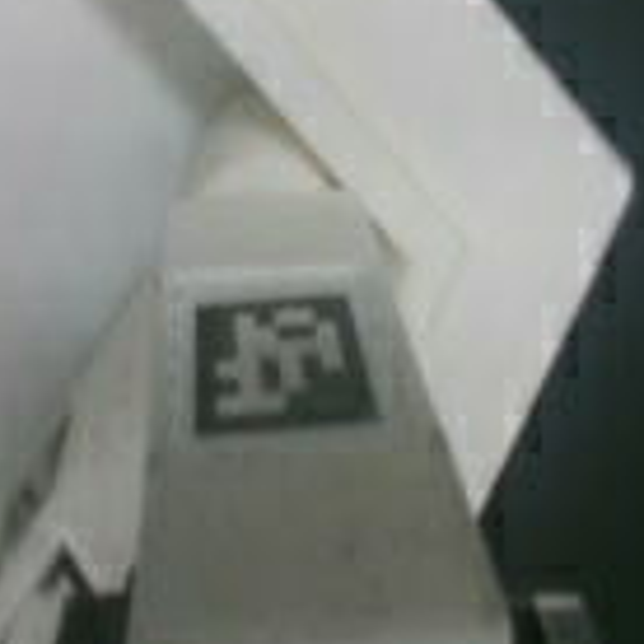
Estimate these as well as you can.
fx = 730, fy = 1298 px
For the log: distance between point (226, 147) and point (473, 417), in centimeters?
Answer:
5.2
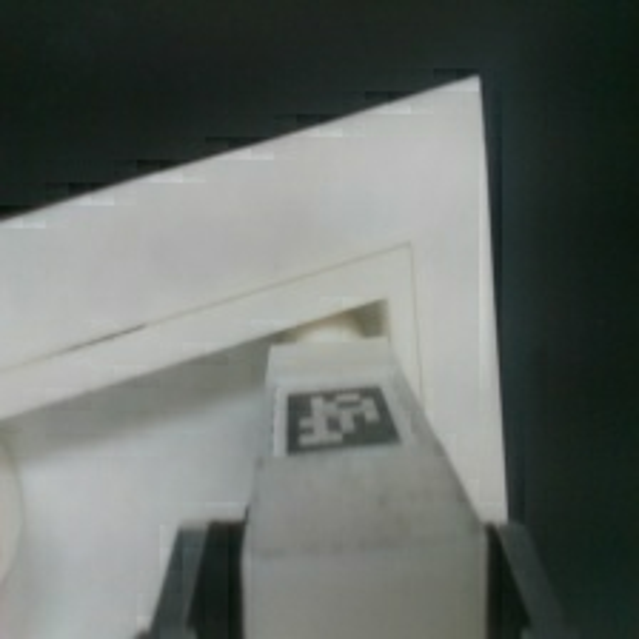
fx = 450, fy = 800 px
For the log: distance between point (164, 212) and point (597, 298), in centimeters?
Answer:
13.3
